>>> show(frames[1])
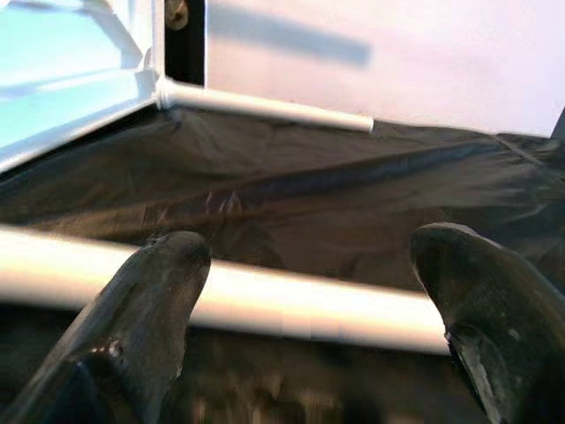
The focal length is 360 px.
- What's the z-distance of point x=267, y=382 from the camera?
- Roughly 156 mm.
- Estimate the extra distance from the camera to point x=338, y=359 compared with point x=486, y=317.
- Roughly 102 mm.
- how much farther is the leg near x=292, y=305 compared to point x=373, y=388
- Roughly 28 mm.
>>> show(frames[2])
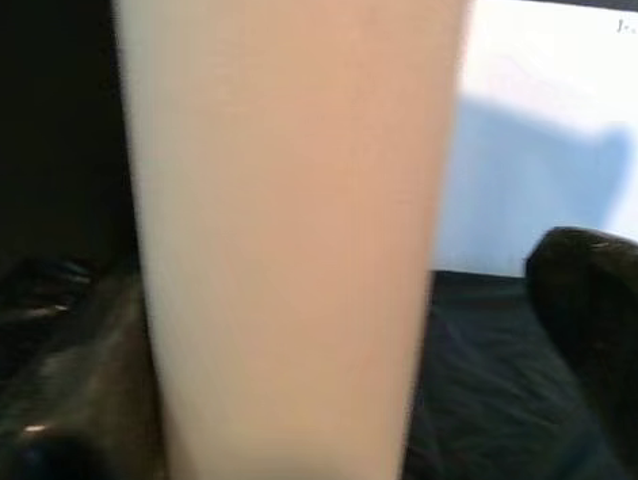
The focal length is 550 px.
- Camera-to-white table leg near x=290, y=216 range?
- Roughly 59 mm.
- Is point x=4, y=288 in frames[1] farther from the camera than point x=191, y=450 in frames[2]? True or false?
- True.
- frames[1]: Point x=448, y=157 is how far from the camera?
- Roughly 522 mm.
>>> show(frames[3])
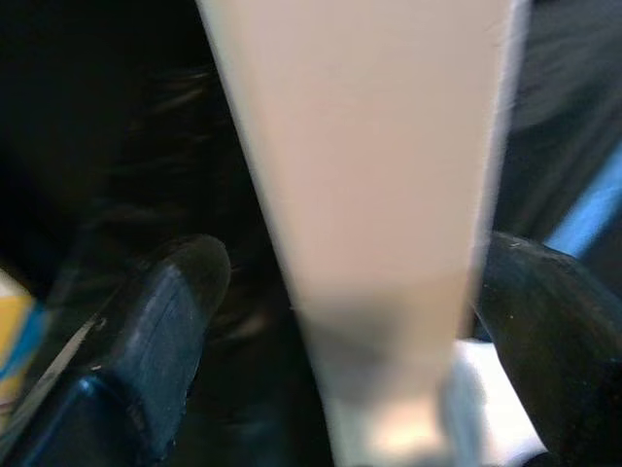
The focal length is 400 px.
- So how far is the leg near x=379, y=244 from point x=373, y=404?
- Roughly 62 mm.
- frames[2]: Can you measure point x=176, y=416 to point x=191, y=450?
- Roughly 5 mm.
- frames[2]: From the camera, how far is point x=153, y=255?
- Roughly 67 mm.
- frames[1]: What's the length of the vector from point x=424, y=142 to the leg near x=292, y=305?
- Roughly 506 mm.
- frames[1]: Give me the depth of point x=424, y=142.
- Roughly 604 mm.
